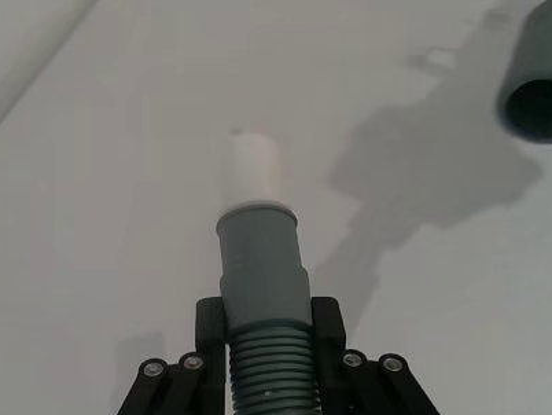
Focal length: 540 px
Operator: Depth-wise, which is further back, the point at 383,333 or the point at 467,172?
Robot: point at 467,172
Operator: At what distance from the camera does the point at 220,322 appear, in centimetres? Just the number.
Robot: 14.9
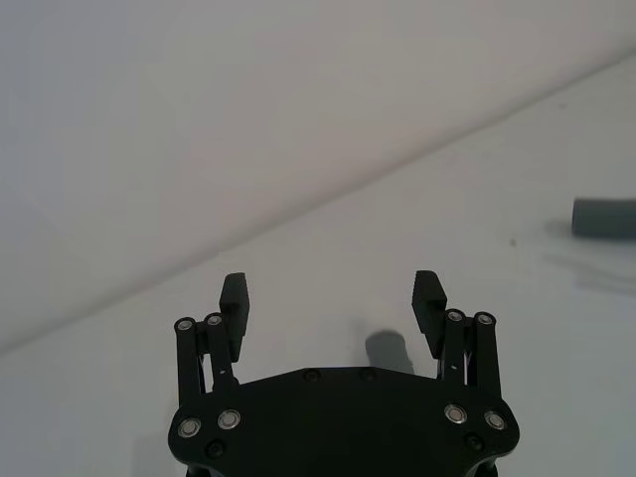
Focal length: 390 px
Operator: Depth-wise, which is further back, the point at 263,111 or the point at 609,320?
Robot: point at 263,111
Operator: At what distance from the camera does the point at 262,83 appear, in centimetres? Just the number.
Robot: 33.8
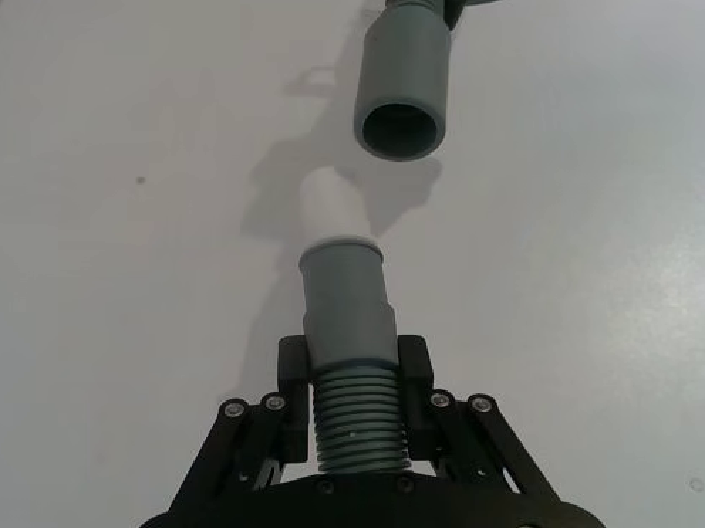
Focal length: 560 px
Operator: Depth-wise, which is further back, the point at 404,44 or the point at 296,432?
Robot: point at 404,44
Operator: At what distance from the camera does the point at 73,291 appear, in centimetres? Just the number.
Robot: 28.7
